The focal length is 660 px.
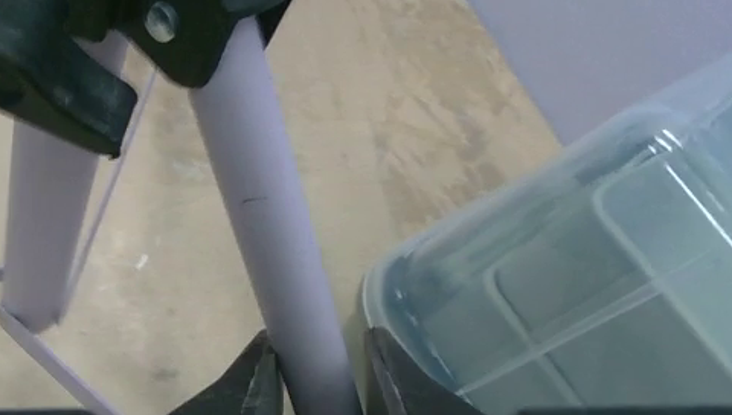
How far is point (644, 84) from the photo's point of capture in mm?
445

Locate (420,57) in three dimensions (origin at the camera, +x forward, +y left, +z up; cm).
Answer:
(47.3, -3.8, 10.8)

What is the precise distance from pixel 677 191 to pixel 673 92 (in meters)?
0.03

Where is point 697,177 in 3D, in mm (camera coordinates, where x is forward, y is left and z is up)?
(148, -72, 7)

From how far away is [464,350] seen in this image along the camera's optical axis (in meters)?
0.20

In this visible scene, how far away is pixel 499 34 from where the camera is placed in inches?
20.69

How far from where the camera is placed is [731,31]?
399mm

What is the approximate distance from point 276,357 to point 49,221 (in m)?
0.08

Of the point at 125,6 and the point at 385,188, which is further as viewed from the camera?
the point at 385,188

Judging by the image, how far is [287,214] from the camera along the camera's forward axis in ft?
0.35

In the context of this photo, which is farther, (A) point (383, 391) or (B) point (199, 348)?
(B) point (199, 348)

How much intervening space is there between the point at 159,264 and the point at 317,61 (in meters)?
0.18

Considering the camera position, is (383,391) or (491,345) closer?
(383,391)

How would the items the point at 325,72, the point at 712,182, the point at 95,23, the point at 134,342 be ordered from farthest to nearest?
the point at 325,72, the point at 134,342, the point at 712,182, the point at 95,23

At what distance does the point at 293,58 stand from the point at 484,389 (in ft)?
0.89

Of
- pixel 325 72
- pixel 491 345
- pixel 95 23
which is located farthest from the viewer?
pixel 325 72

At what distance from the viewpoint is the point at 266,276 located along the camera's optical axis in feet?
0.37

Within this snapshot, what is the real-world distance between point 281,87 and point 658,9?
0.25 meters

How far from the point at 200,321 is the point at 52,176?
6.33 inches

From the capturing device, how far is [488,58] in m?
0.51

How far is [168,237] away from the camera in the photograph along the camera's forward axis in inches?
12.30

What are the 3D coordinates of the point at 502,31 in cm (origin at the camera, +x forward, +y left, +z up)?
(52.2, -10.7, 13.9)

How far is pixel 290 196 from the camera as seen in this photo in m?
0.11
